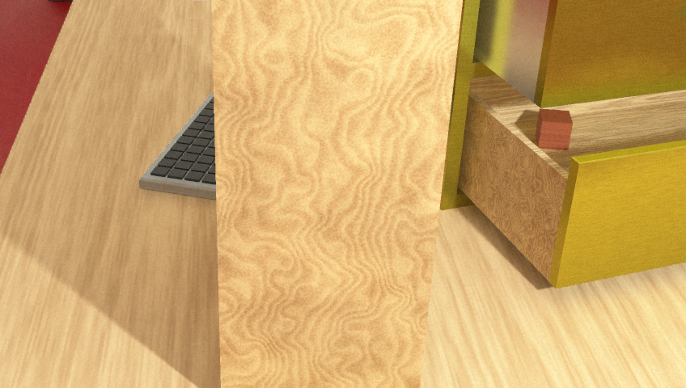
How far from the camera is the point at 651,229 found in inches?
34.39

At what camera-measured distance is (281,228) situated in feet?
2.178

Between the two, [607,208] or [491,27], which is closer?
[607,208]

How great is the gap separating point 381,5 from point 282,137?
0.109 meters

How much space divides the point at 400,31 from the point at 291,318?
0.232 meters

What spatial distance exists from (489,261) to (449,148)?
125mm

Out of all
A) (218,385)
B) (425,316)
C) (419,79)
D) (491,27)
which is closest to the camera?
(419,79)

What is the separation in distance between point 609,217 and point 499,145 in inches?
5.32

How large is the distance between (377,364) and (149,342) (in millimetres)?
202

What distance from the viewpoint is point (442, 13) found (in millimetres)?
593

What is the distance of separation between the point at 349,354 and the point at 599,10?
1.187 feet

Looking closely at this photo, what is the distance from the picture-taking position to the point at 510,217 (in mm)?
930

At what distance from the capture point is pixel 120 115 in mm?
1176

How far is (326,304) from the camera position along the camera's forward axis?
0.699m

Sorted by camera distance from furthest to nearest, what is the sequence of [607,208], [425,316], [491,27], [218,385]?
[491,27] → [607,208] → [218,385] → [425,316]

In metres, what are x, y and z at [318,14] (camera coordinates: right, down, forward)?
(-0.015, -0.110, 0.589)

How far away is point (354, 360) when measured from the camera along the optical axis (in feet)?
2.386

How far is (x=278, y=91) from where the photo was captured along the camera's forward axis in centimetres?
61.2

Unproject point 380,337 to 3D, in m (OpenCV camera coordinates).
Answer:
(0.028, 0.107, 0.718)

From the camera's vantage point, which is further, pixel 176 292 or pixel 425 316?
pixel 176 292

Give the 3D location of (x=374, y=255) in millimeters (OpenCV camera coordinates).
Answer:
(22, 43, 680)

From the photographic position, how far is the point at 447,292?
885mm
